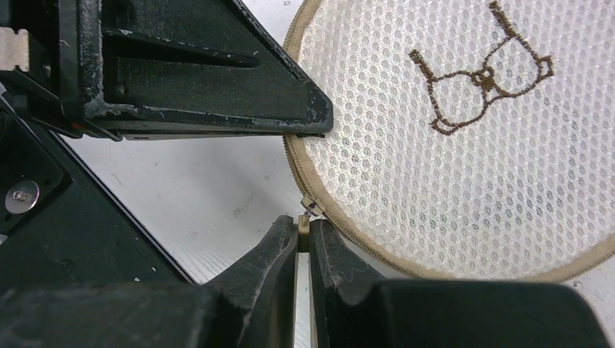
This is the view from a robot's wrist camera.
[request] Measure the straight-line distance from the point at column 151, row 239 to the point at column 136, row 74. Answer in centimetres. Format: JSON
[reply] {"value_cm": 20.0}
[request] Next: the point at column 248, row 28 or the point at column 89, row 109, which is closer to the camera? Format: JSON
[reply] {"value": "point at column 89, row 109"}
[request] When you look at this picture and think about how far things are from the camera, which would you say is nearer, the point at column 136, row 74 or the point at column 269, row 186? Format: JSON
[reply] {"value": "point at column 136, row 74"}
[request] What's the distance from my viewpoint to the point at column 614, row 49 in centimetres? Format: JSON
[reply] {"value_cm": 14.2}
